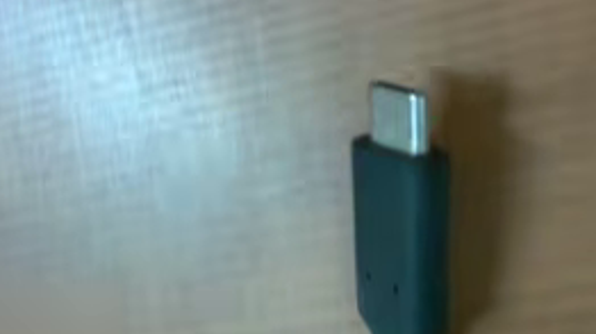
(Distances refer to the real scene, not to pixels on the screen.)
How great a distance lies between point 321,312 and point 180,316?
0.069ft

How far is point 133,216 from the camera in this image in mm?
104

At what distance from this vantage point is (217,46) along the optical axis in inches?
3.72

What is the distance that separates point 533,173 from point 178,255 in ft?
0.16

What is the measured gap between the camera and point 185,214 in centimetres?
10.1

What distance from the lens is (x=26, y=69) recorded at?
0.11 m

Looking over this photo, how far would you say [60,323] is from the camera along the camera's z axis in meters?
0.11

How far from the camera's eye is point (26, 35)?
106 millimetres

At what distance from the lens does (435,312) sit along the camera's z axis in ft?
0.27

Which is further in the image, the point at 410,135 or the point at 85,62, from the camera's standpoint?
the point at 85,62

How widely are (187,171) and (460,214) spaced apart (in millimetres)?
36

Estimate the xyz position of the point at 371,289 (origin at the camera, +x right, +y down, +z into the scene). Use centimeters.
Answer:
(0.9, 1.5, 8.7)

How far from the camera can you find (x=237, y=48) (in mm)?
93

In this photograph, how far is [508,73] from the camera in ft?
0.27

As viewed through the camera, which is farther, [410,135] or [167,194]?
[167,194]

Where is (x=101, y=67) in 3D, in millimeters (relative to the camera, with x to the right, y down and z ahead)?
(-25, -13, 102)

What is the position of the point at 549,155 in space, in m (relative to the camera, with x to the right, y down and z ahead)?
(0.028, -0.001, 0.080)

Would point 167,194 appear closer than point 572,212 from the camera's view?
No

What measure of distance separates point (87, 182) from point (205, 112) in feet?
0.07

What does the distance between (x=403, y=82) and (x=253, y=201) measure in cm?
2.5
